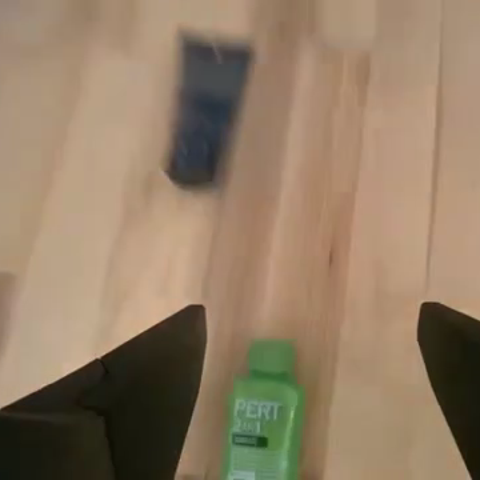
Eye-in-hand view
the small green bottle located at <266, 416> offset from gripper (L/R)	0.7 inches to the left
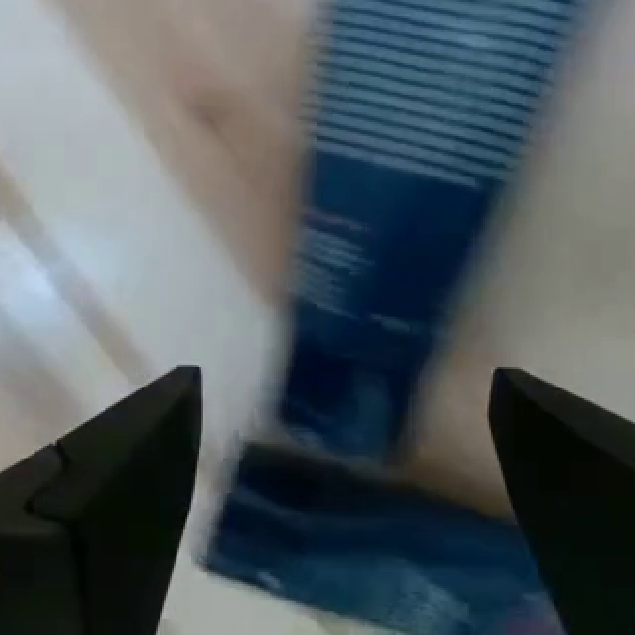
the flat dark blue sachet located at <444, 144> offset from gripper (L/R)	0.5 inches to the right
